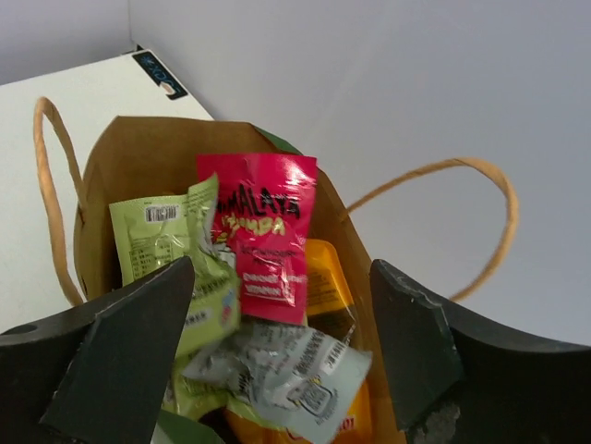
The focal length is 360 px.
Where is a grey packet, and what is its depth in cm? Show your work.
Position in the image: (300, 378)
Endpoints: (222, 341), (351, 403)
Size in pixels = sqrt((351 - 222)**2 + (403 - 341)**2) = 143 px
Actual size ~ 7.5 cm
Distance from the camera = focal length * actual size / size in pixels = 360 * 7.5 / 143 = 18.9 cm
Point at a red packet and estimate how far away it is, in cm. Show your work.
Position in the image: (268, 190)
Endpoints: (256, 154), (256, 316)
Size in pixels = 316 - 154 = 162 px
Actual size ~ 9.4 cm
Distance from the camera = focal length * actual size / size in pixels = 360 * 9.4 / 162 = 20.9 cm
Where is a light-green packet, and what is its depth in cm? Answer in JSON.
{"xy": [161, 228], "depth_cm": 21.5}
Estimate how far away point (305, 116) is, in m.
0.467
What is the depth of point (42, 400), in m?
0.064
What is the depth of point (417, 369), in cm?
9.5
